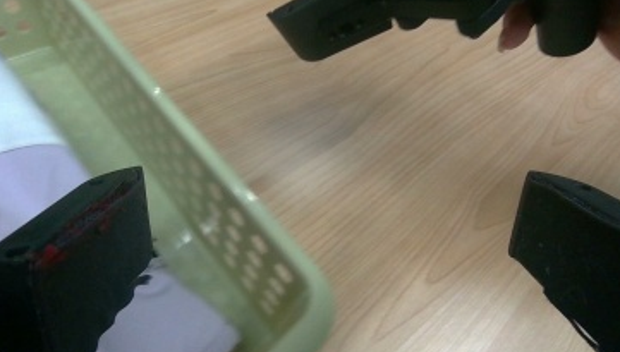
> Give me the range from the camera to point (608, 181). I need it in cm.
30.9 cm.
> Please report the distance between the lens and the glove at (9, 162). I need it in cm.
Estimated at 15.2 cm.
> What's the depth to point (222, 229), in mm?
The depth is 175 mm.
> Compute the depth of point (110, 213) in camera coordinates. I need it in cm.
The camera is 6.9 cm from point (110, 213).
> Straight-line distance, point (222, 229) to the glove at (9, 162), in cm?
About 9.4 cm, straight-line.
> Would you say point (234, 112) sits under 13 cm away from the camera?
no
